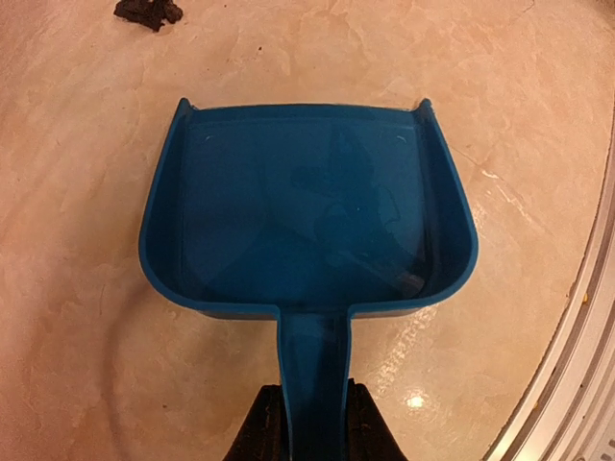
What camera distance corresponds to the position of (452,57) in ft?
0.572

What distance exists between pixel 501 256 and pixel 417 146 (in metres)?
0.071

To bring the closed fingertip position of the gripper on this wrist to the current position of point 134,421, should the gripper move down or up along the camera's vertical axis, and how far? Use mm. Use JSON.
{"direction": "down", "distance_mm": 44}

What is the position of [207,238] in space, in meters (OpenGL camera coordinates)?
(-0.039, -0.003, -0.129)

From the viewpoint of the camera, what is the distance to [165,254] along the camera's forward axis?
4.41 inches

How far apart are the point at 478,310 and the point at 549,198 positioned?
81mm

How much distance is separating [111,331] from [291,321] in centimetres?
10.9

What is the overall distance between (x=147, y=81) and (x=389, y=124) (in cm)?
13.6

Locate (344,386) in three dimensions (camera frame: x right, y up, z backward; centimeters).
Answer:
(1.0, -4.2, -8.4)

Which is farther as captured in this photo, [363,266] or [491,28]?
[491,28]

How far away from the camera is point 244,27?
17.4 cm

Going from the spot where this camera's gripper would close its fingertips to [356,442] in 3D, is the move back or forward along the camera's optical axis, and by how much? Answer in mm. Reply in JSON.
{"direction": "back", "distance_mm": 29}

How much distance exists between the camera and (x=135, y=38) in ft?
0.564

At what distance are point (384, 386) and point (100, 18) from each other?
0.290m

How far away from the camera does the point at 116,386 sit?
13.8cm

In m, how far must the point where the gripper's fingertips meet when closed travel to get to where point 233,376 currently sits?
0.061

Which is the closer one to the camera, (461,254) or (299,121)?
(461,254)

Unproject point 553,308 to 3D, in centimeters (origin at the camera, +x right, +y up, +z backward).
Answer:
(13.5, -4.3, -15.0)

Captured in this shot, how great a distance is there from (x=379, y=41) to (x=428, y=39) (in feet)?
0.107

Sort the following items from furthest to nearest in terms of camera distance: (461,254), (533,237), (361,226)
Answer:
(533,237) → (361,226) → (461,254)

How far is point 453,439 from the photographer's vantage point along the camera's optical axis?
0.138 meters

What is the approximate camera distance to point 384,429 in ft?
0.223

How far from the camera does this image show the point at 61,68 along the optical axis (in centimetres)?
16.8

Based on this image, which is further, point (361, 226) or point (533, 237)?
point (533, 237)

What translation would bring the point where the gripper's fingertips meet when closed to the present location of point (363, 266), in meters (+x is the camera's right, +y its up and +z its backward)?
(0.020, 0.037, -0.033)

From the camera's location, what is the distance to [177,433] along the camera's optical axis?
13.6 centimetres

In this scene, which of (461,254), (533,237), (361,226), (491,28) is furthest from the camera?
(491,28)
